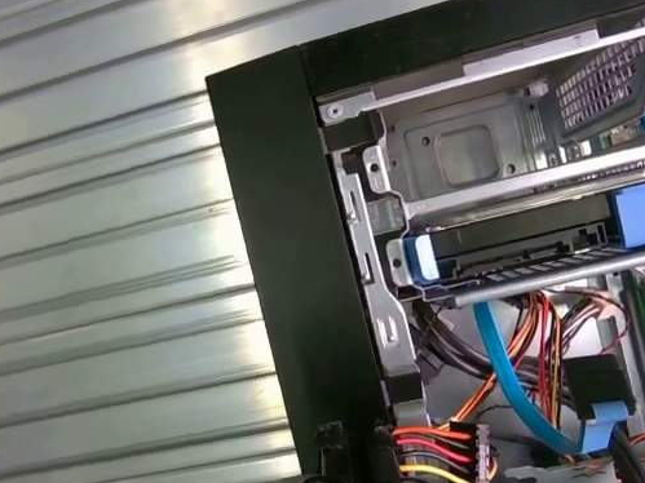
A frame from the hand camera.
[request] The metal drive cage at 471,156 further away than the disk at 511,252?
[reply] yes
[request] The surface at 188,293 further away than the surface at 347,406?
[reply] yes
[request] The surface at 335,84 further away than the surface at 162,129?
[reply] no
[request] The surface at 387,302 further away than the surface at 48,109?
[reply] no
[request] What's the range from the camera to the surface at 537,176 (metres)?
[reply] 0.189 metres
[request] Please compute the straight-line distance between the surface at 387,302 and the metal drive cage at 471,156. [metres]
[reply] 0.191 metres
